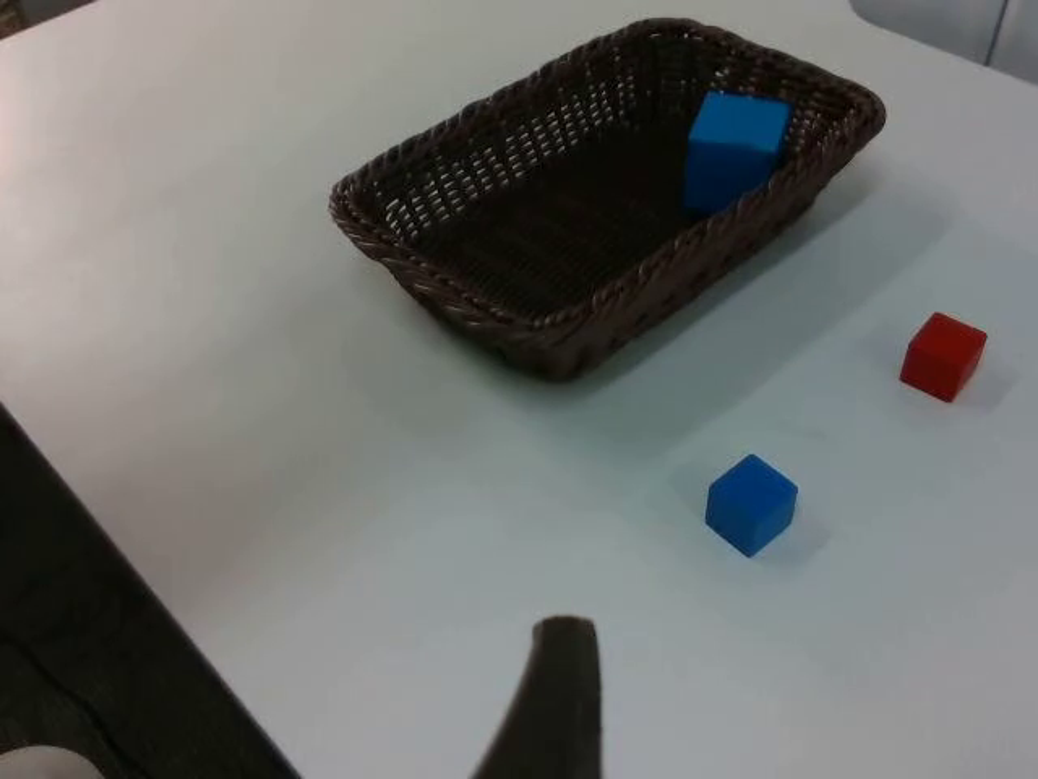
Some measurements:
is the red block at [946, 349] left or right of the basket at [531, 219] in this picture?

right

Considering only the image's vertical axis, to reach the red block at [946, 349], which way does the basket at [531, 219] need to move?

down

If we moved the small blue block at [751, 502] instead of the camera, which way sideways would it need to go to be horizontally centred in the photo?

left

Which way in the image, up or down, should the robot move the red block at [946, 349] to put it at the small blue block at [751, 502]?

down

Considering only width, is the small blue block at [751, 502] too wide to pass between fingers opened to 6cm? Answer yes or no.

no

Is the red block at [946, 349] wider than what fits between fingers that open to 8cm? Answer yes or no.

no

